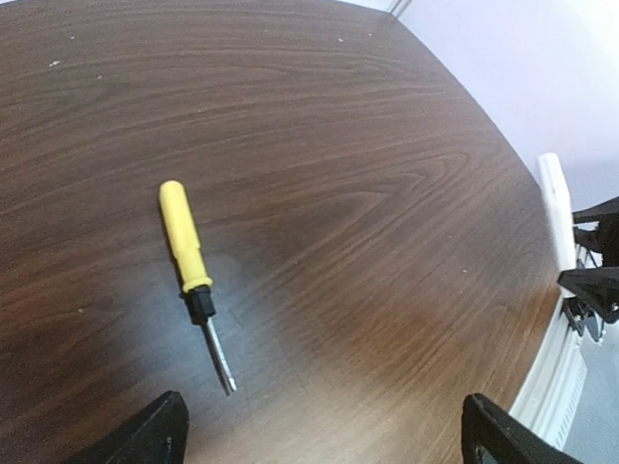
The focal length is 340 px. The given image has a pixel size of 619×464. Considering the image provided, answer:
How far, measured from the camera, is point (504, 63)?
614mm

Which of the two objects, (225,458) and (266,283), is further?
(266,283)

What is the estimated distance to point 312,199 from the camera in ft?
0.962

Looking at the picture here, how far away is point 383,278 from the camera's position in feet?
0.939

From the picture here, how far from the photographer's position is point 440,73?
0.628 metres

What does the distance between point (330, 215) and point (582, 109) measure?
644mm

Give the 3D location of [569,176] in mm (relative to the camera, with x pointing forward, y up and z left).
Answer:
(584, 127, -568)

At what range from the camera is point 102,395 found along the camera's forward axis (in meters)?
0.154

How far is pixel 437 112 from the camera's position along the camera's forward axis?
0.509 metres

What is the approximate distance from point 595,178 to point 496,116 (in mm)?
269

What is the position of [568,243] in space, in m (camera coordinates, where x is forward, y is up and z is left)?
(0.197, -0.007, -0.188)

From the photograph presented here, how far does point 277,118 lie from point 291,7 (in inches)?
12.05

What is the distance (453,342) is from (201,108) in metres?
0.321

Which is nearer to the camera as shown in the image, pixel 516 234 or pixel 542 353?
pixel 542 353

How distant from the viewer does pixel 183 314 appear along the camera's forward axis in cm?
20.0

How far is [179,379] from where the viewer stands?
180mm

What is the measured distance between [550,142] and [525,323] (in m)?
0.473

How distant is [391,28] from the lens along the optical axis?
64.2 cm

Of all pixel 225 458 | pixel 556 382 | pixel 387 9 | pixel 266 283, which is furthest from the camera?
pixel 387 9

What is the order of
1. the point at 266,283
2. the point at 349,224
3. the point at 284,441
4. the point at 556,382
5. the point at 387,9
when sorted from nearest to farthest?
the point at 284,441
the point at 266,283
the point at 349,224
the point at 556,382
the point at 387,9

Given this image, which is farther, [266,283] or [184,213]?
[266,283]

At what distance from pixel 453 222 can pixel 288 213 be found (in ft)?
0.700

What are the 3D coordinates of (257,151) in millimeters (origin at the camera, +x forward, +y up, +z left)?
(293, 72, 46)
